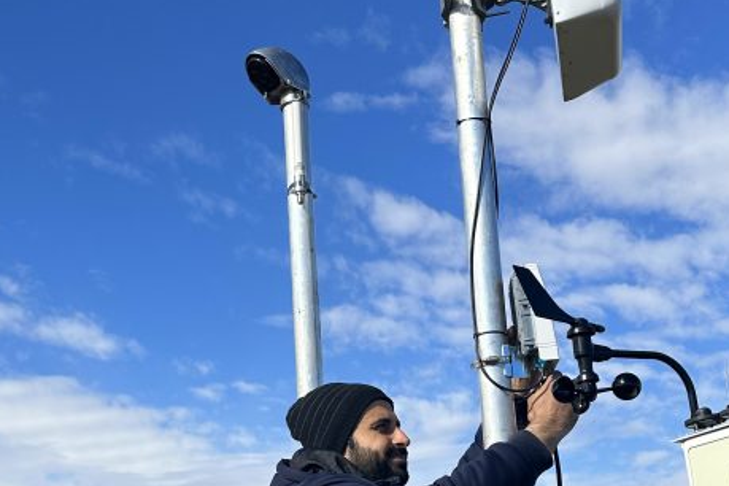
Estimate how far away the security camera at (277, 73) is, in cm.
502.3
